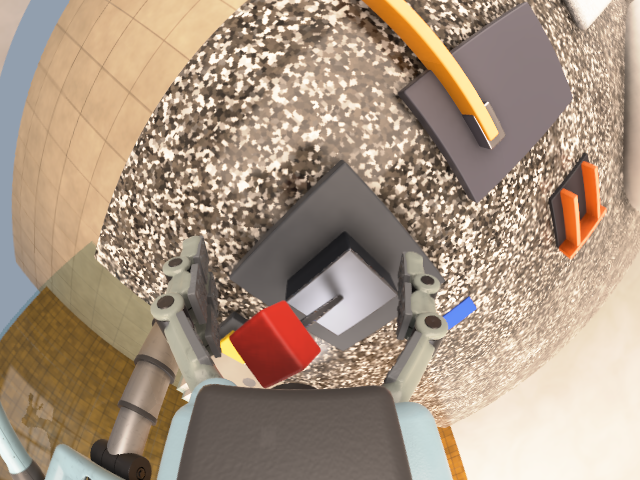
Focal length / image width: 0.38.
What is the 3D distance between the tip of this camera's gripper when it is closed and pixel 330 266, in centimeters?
3.3

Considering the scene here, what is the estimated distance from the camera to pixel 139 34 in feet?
2.022

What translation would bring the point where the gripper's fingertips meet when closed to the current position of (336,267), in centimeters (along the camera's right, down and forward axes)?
(2.1, 0.4, 2.9)

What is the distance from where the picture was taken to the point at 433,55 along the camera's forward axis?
0.116 m

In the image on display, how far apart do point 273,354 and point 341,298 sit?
99 mm

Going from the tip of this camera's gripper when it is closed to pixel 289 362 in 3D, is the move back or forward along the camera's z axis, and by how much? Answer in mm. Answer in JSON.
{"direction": "back", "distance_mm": 58}

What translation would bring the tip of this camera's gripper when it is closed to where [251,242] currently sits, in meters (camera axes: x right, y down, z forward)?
(-0.053, -0.014, 0.068)

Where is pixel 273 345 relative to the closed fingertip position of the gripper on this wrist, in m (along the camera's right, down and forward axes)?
(-0.009, 0.027, -0.055)

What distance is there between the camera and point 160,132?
159mm

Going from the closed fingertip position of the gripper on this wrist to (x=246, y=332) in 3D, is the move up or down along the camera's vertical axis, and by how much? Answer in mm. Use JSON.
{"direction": "down", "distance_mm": 24}

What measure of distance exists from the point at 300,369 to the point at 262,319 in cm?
2.5

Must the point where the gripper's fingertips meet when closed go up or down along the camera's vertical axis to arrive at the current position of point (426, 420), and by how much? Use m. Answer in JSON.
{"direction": "down", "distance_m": 0.026}

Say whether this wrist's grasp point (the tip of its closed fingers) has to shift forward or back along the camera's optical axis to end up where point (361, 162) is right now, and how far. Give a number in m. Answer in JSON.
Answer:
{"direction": "forward", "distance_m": 0.039}

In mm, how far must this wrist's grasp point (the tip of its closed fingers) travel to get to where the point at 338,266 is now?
37

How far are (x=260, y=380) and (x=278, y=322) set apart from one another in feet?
0.100

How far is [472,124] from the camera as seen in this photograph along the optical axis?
146 mm

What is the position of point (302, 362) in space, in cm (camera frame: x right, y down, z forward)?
(-0.7, 4.8, 8.7)

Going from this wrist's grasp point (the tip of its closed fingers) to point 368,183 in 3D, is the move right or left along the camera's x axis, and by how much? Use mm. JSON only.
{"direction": "right", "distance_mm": 49}

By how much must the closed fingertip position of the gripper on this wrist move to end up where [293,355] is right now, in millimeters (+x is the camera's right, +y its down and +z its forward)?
(-1, 29, -58)

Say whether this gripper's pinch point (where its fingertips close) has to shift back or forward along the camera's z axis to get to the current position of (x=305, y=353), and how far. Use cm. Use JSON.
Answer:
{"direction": "back", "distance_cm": 5.3}
